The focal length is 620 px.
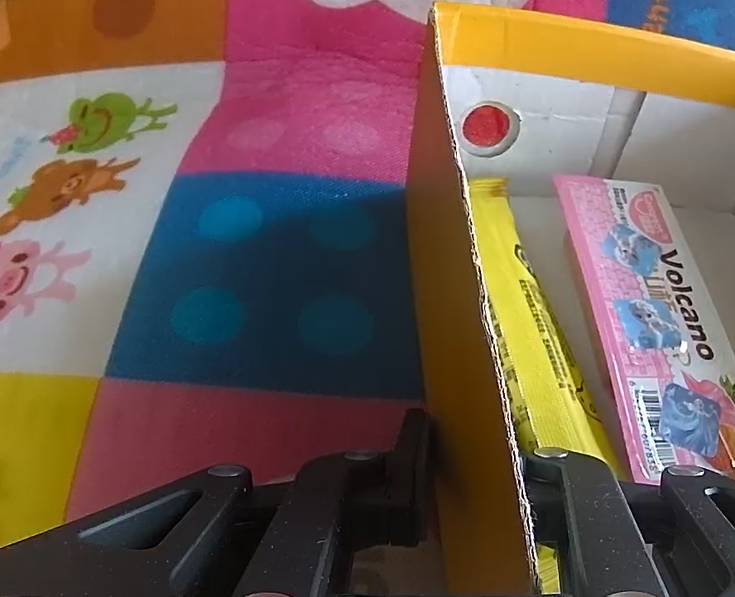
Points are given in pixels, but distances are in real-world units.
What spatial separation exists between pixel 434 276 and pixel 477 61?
8.7cm

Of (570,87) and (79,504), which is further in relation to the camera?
(570,87)

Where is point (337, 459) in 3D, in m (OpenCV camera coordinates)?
(-0.005, 0.026, 0.097)

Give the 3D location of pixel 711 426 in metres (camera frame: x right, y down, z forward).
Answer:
(0.092, 0.036, 0.148)

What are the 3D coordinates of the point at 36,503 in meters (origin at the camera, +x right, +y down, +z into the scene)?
(-0.091, 0.055, 0.145)

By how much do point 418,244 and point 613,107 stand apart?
0.09 m

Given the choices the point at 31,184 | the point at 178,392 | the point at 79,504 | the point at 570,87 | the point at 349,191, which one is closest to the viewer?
the point at 79,504

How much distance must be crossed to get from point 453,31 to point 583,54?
0.149 feet

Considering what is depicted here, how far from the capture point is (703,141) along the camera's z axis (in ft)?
0.69

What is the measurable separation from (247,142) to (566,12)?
17.6 centimetres

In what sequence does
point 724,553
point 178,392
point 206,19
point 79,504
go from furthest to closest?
point 206,19 → point 178,392 → point 79,504 → point 724,553

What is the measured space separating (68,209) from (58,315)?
6.1 centimetres

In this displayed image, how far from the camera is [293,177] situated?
22.9cm

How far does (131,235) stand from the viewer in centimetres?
21.3

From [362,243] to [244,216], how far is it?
4.4 centimetres

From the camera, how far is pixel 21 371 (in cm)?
17.4

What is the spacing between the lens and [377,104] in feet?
0.86

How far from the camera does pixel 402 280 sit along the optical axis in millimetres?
196

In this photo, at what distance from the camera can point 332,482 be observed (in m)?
0.09

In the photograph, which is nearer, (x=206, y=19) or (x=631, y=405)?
(x=631, y=405)

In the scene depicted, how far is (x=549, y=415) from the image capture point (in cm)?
15.2

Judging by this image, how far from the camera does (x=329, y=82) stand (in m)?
0.28
